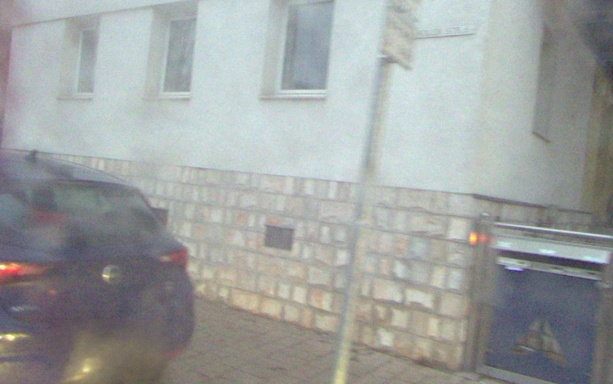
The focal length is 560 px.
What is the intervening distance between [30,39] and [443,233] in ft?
24.0

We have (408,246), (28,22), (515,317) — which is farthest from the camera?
(28,22)

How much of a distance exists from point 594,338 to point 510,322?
2.07 ft

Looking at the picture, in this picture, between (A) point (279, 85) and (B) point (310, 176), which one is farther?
(A) point (279, 85)

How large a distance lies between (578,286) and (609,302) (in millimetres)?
236

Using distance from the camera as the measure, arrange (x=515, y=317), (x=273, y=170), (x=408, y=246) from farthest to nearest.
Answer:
(x=273, y=170)
(x=408, y=246)
(x=515, y=317)

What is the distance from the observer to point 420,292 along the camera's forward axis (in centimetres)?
501

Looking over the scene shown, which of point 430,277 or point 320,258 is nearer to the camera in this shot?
point 430,277

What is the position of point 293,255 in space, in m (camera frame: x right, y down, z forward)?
(-0.13, 0.63, 5.82)

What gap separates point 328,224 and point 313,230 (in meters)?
0.17

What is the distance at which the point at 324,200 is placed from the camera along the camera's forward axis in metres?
5.67

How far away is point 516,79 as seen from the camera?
17.8 feet

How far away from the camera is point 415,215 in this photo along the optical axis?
16.7 ft

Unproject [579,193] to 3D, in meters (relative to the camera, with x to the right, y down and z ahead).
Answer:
(4.23, 0.02, 8.77)

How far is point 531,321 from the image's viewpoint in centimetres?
466

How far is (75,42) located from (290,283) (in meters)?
5.29

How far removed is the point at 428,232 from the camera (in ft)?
16.4

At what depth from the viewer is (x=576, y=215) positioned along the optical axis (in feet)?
28.2

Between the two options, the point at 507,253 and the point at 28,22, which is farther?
the point at 28,22

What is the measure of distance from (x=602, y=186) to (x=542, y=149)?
5034 millimetres

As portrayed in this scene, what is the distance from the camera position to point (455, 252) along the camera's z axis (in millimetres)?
4845

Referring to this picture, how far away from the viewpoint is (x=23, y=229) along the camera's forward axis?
2747 millimetres

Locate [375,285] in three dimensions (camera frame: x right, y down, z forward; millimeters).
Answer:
(653, 847, 5288)
